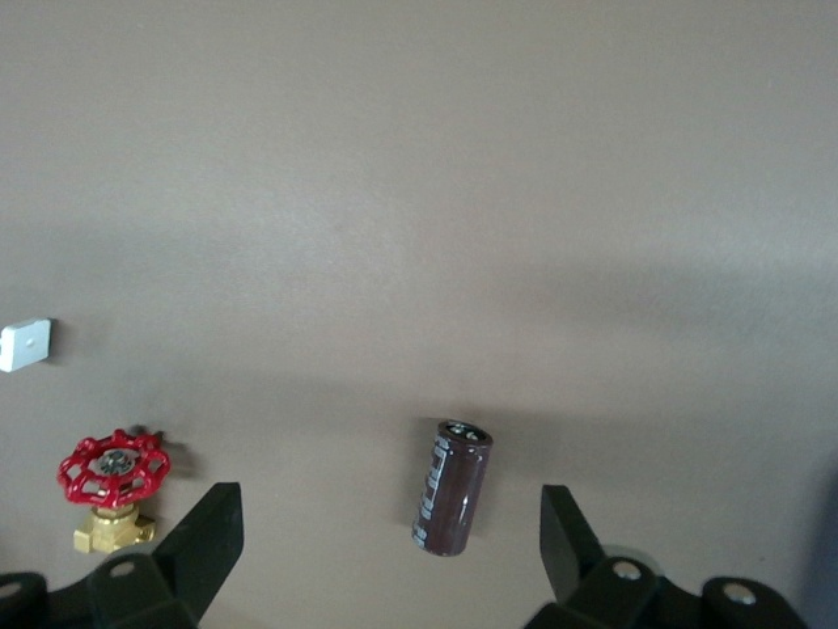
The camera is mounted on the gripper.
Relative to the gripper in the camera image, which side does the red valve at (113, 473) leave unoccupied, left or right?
right
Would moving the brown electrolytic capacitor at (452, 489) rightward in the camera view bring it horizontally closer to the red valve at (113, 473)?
no
